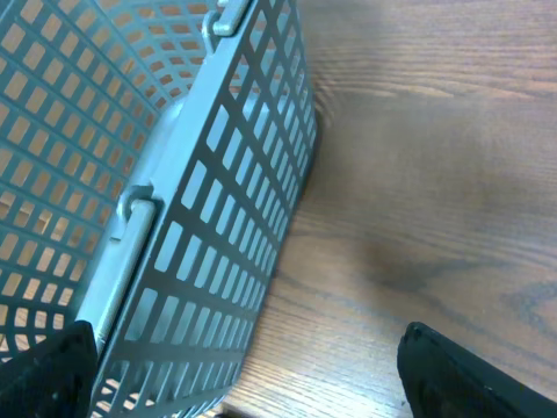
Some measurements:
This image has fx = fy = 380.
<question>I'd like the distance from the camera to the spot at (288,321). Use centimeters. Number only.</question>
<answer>40.2</answer>
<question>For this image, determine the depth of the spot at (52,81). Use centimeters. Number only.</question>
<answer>36.7</answer>
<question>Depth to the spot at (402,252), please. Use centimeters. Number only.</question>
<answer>39.4</answer>
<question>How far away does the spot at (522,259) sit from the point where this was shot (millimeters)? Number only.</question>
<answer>361</answer>
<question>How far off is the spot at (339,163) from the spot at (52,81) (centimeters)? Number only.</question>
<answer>32.5</answer>
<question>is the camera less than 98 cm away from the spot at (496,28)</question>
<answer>yes</answer>
